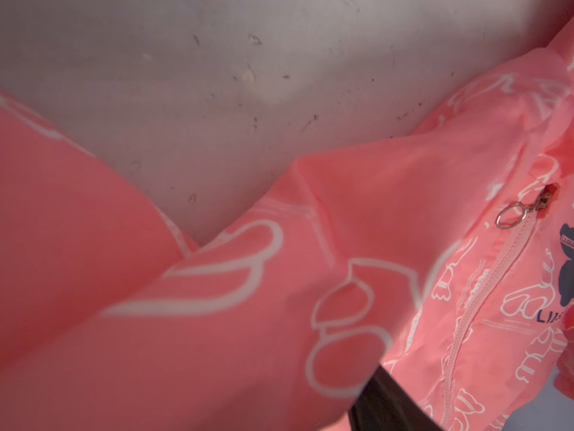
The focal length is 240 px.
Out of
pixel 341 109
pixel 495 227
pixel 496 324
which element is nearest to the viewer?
pixel 341 109

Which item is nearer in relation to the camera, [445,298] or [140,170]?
[140,170]

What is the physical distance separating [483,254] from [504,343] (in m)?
0.12

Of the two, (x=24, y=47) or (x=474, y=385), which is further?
(x=474, y=385)

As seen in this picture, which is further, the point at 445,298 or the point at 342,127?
the point at 445,298

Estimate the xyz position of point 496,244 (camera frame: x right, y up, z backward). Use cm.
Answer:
(15.5, -2.0, -19.7)

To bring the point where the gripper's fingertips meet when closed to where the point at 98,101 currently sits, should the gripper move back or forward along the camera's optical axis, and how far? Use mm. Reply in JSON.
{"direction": "back", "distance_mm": 31}

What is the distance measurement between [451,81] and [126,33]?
152 millimetres

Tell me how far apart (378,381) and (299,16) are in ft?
0.38

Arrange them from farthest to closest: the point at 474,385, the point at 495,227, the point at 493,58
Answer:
the point at 474,385
the point at 495,227
the point at 493,58

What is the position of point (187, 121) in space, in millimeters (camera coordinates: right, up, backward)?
(-34, 30, -78)

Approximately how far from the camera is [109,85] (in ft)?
0.21

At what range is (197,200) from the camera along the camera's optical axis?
87 mm

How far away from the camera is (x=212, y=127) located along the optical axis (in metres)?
0.08

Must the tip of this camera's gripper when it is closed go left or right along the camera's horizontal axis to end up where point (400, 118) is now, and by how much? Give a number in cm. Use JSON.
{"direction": "right", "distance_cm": 6.5}

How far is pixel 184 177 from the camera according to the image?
0.271ft

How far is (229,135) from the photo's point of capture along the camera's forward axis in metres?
0.09

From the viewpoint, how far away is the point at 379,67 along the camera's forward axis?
0.11 metres

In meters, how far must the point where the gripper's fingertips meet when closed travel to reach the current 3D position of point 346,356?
0.04

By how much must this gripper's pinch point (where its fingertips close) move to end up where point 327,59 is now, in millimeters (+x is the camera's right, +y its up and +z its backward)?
(25, 107, -2)

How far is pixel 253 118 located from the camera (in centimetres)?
8.9

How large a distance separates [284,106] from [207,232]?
5.5cm

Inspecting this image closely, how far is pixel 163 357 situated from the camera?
5.6 cm

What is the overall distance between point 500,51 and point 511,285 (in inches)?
6.78

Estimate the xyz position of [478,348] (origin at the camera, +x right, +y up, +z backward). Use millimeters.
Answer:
(181, -119, -251)

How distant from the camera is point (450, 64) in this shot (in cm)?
13.2

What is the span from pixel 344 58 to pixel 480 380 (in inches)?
12.91
